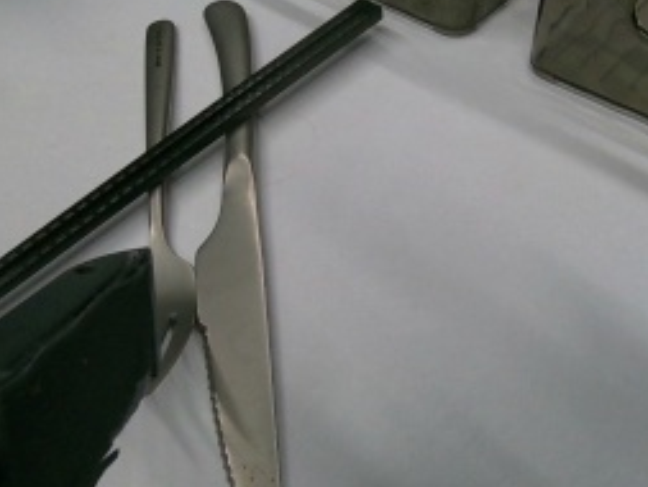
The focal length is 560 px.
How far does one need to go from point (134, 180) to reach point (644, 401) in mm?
163

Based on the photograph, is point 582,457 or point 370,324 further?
point 370,324

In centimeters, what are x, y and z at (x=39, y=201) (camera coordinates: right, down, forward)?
(-10.0, -1.5, 20.2)

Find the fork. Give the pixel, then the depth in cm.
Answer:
(167,255), 17.5 cm

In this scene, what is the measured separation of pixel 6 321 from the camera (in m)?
0.068

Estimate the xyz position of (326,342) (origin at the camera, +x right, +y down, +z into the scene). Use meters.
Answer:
(0.001, 0.027, 0.152)

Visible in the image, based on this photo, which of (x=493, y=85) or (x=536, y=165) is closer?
(x=536, y=165)

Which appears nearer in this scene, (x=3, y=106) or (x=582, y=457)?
(x=582, y=457)

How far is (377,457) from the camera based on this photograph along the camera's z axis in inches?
5.21

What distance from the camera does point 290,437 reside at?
13.9 cm

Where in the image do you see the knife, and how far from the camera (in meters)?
[236, 303], 0.163 meters

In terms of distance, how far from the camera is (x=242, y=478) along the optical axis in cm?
13.5

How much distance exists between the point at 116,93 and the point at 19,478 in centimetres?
20.1

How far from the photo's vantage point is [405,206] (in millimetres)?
174

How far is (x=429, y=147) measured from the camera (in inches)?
7.36

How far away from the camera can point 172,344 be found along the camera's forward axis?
15.7cm

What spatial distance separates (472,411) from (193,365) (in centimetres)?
7.4

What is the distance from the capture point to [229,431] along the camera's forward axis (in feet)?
0.462

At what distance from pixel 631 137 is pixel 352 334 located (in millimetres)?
114
